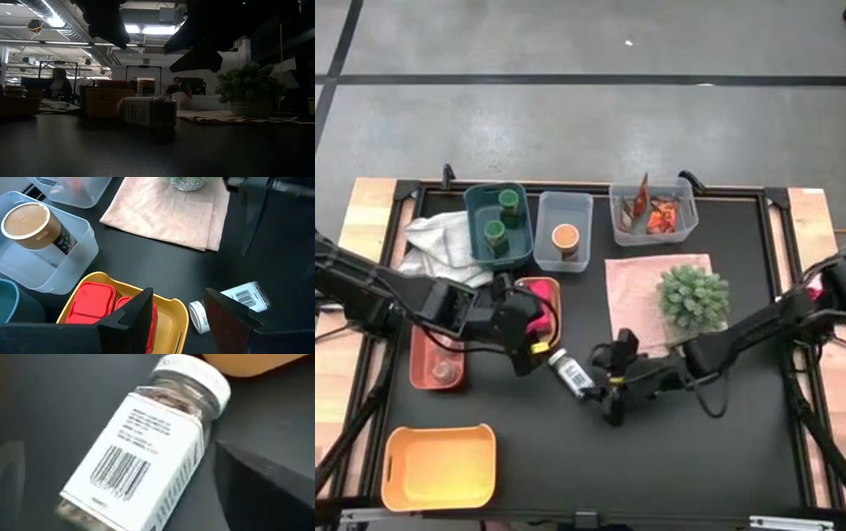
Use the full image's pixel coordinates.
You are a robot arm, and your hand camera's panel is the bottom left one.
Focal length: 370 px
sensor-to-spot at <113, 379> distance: 25.7cm
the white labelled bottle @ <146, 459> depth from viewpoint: 17.7cm
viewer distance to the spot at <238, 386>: 24.1cm
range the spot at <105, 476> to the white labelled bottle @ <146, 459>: 2.1cm
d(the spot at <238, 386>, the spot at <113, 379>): 8.2cm
